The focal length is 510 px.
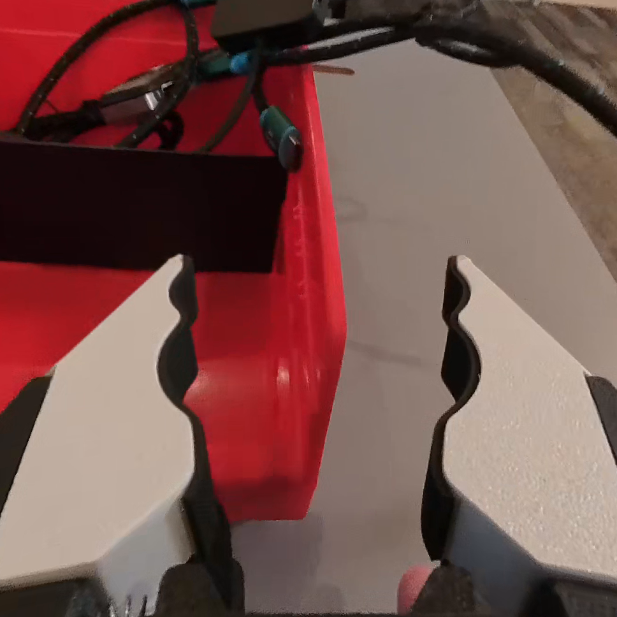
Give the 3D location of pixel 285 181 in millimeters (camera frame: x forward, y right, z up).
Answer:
(245, -10, 61)

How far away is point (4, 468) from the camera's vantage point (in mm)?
76

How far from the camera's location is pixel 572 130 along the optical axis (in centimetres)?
212.4

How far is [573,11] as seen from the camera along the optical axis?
3.436 meters

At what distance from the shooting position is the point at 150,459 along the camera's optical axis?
7.6 centimetres

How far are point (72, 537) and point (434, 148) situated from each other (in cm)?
41.4

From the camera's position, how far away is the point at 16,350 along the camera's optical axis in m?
0.244

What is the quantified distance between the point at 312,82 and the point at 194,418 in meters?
0.204

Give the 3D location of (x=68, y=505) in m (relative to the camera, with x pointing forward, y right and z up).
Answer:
(0.070, -0.032, -0.026)

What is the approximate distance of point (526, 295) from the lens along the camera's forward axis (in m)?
0.300

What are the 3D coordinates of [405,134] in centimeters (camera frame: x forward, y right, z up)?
(43.5, 8.3, 14.9)

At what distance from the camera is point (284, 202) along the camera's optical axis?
0.833 ft

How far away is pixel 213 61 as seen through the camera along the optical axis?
27.0cm

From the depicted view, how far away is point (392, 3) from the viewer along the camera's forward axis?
322.4 cm
